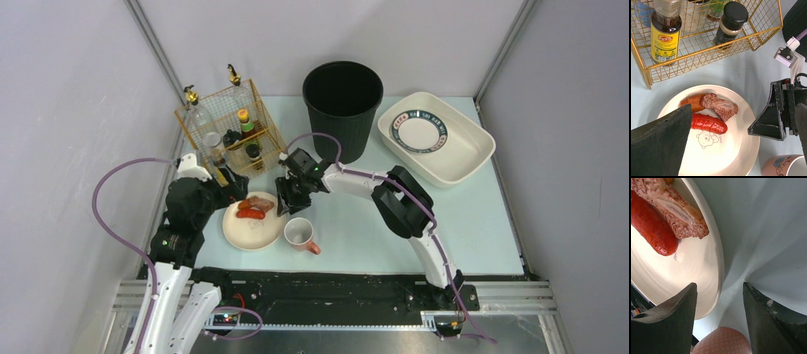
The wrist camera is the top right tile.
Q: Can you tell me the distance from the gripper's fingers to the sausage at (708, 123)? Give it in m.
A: 0.192 metres
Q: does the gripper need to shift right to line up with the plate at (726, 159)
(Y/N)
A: N
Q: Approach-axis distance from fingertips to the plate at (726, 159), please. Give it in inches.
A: 1.2 inches
